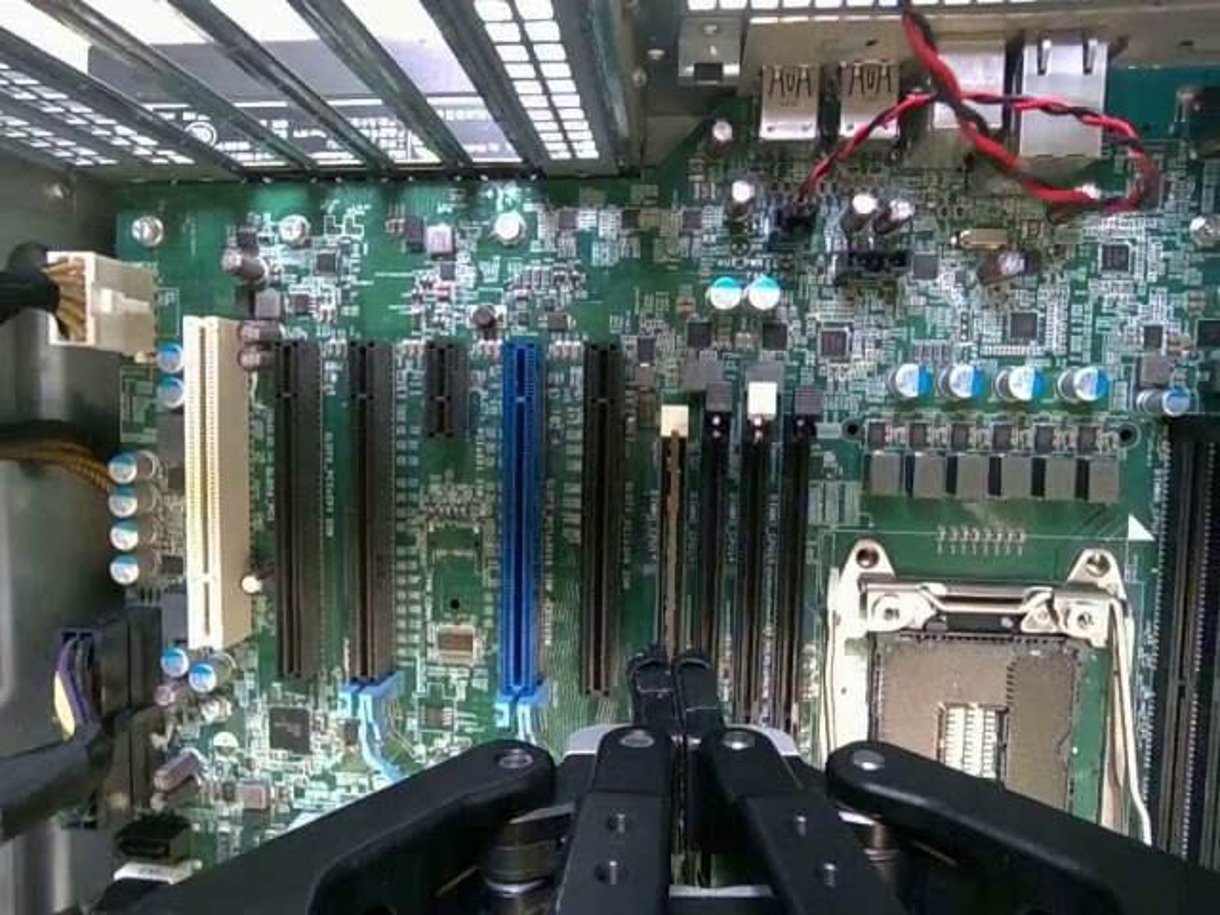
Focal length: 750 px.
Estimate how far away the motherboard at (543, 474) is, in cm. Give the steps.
True size ~ 27.0 cm
Opposite edges: (116, 490), (1170, 451)
Size in pixels = sqrt((1170 - 116)**2 + (490 - 451)**2) = 1055 px
Depth = focal length * true size / size in pixels = 750 * 27.0 / 1055 = 19.2 cm
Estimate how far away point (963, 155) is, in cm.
17.2
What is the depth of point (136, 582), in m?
0.21
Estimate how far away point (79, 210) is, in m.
0.20
